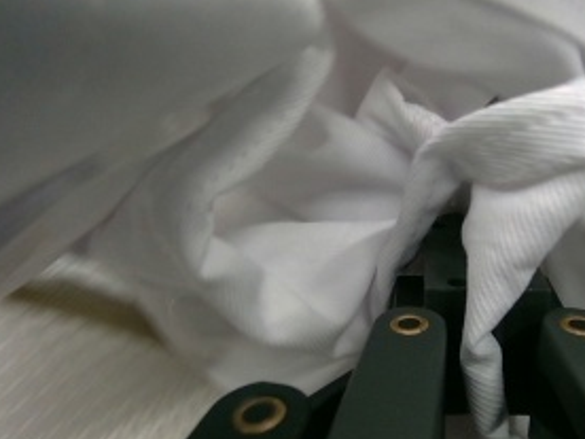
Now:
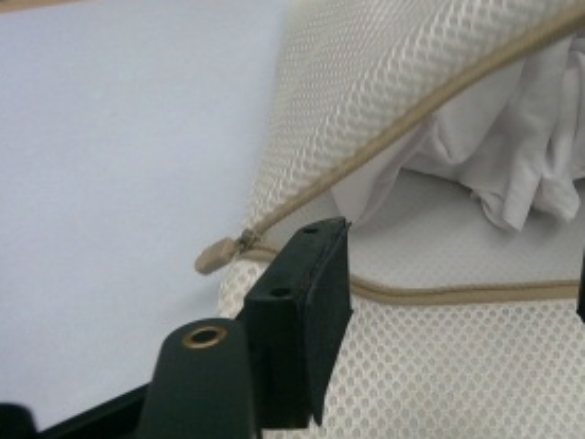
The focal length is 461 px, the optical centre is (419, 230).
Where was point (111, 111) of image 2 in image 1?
out of view
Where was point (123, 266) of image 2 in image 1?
out of view
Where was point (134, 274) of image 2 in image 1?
out of view
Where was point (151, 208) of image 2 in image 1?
out of view
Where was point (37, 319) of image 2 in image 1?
out of view
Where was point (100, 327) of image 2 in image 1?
out of view
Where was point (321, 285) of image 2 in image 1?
on the gripper
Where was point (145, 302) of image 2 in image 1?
out of view
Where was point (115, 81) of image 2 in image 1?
out of view
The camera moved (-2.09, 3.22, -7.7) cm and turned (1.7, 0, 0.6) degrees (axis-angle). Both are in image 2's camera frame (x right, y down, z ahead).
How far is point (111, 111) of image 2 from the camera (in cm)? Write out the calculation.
In image 1: out of view, so can't triangulate
Estimated depth ≈ 26.0 cm
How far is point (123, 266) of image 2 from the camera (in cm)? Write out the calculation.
In image 1: out of view, so can't triangulate
Estimated depth ≈ 18.5 cm
